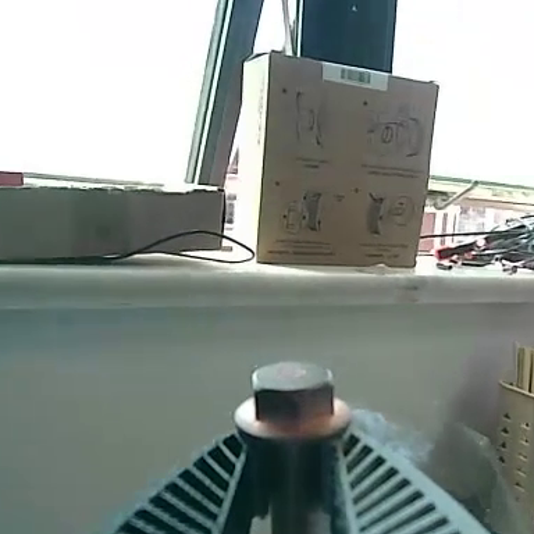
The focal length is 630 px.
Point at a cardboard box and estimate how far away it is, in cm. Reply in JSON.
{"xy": [334, 138], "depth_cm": 60.8}
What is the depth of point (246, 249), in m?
0.524
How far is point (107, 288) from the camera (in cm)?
46.4
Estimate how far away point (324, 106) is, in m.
0.597
